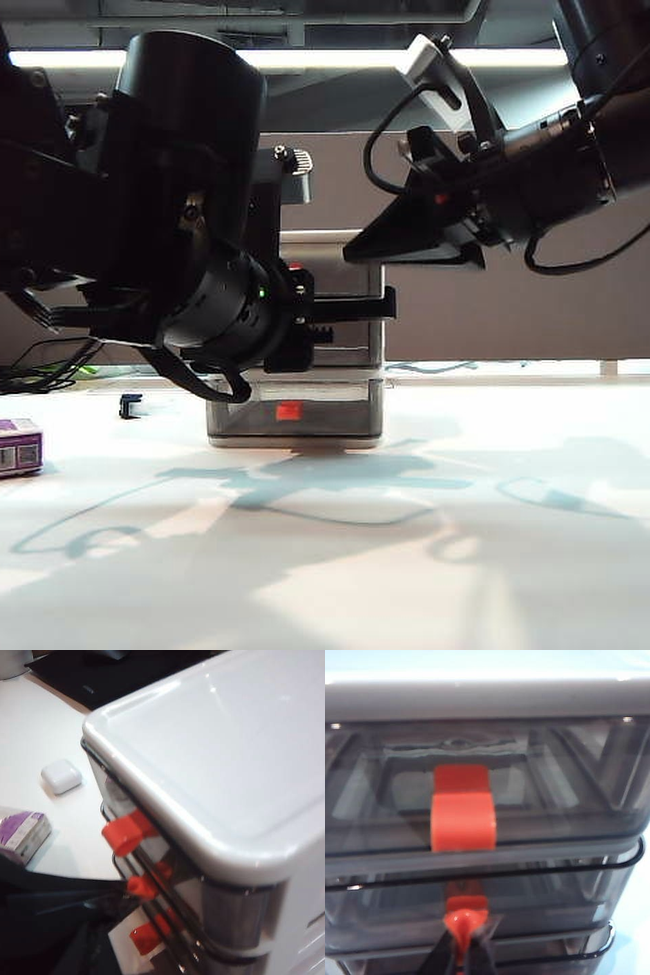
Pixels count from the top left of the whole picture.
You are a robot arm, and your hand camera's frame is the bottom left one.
lateral gap from the fingertips to the white pebble-like case at pixel (60, 776) - Left 7.6 cm
the napkins at pixel (13, 829) depth - 31.8 cm
remaining stroke from fingertips to the white pebble-like case at pixel (60, 776) - 29.3 cm
the napkins at pixel (13, 829) left-right relation to gripper - Left
